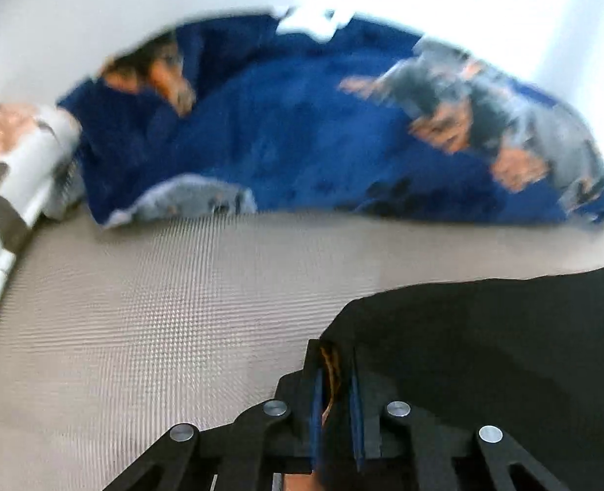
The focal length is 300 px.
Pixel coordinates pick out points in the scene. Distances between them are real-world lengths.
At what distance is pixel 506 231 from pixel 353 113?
0.722 ft

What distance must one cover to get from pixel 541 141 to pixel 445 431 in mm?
334

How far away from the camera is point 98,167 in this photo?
203 mm

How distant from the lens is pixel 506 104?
239 millimetres

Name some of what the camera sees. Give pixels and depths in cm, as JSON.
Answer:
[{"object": "beige woven mattress", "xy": [136, 330], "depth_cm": 16.9}]

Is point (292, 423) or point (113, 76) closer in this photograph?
point (292, 423)

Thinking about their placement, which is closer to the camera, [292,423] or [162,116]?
[292,423]

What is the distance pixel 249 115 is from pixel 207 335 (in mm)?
154

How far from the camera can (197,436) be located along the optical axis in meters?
0.06

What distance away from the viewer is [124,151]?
20.4cm

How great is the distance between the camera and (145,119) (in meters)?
0.21

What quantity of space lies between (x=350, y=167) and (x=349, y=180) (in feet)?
0.03

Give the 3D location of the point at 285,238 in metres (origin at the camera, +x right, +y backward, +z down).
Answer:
(-0.013, -0.237, -0.005)

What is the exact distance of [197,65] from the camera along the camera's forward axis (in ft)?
0.76

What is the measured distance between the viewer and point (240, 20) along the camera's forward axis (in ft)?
0.79

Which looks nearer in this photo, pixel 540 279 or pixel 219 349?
pixel 219 349

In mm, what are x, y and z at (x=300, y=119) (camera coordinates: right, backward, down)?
(-3, -207, -92)

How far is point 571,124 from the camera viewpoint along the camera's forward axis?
25.5 centimetres
